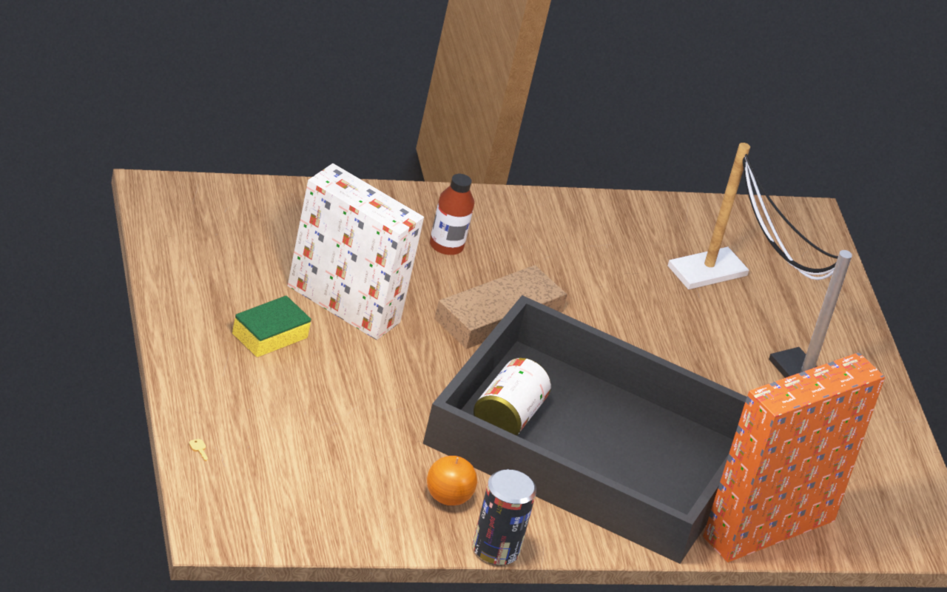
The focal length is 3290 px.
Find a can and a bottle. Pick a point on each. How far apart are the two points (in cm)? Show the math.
Can: pixel (514, 395), depth ≈ 460.1 cm
Bottle: pixel (453, 217), depth ≈ 489.9 cm
Offset in the image plane ≈ 27.1 cm
Depth offset = 489.9 − 460.1 = 29.8 cm
Distance = √(offset in the image plane² + depth offset²) = √(27.1² + 29.8²) = 40.3 cm
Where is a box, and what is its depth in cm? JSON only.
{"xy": [494, 303], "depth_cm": 481.6}
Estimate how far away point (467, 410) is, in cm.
467.0
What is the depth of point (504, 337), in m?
4.73
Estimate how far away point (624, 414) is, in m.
4.73
